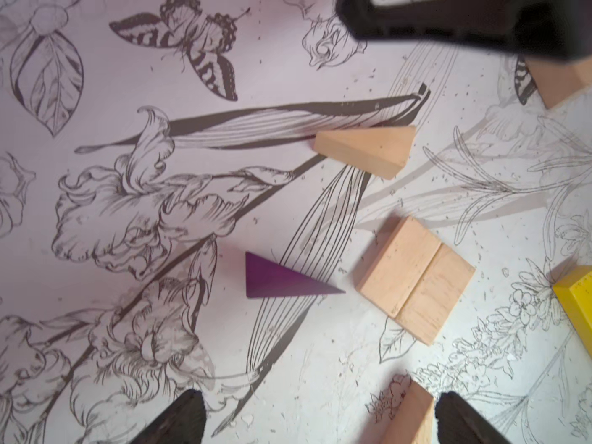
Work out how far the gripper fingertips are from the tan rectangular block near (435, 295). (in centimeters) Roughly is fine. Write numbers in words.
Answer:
twelve centimetres
